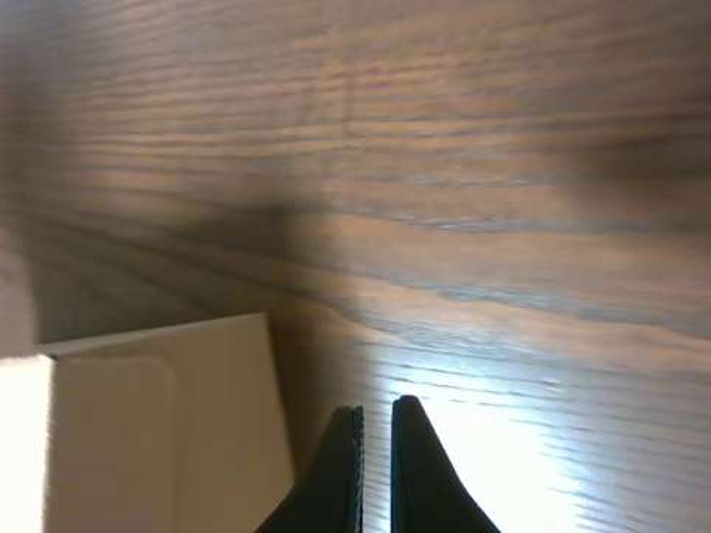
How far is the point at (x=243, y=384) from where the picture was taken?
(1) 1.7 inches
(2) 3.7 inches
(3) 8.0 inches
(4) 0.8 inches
3
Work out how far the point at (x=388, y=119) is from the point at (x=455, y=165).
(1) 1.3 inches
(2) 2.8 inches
1
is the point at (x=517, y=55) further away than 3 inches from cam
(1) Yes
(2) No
1
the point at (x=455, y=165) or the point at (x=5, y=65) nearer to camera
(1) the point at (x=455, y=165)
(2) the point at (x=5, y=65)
1
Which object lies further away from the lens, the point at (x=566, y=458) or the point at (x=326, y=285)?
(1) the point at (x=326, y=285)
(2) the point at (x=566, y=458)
1
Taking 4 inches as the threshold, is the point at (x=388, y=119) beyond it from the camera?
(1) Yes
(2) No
1
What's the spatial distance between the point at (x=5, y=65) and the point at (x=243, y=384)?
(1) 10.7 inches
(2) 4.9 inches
1
